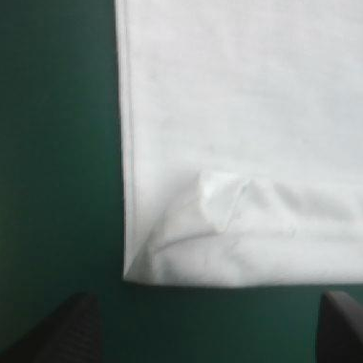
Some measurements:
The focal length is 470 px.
How much do I need to move up or down, in my own frame, to center the gripper on the T-shirt @ x=307, y=139?
=> Up: 0.033 metres
Tell me whether the T-shirt @ x=307, y=139 is left or right of the end effector.
=> Right
I'd like the distance from the camera to the T-shirt @ x=307, y=139.
=> 0.169 metres
